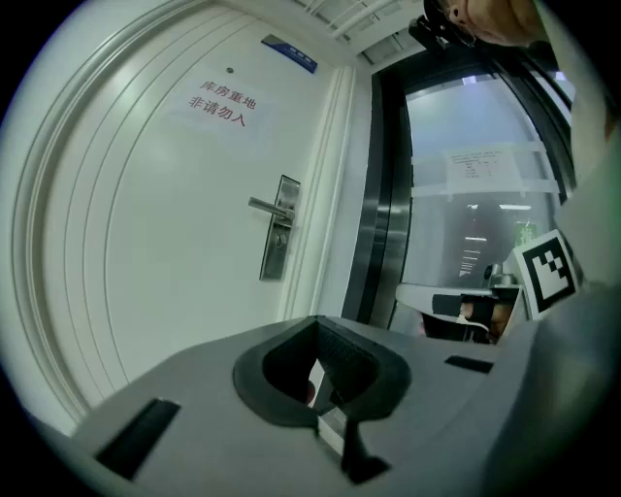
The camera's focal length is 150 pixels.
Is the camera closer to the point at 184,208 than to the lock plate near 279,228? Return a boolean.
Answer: True
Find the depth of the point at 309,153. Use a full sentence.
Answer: From the viewpoint of this photo, the point at 309,153 is 0.483 m away.
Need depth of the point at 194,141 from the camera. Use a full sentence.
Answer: Looking through the camera, the point at 194,141 is about 0.271 m away.
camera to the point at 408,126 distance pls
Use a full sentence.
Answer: The picture puts the point at 408,126 at a depth of 0.603 m.
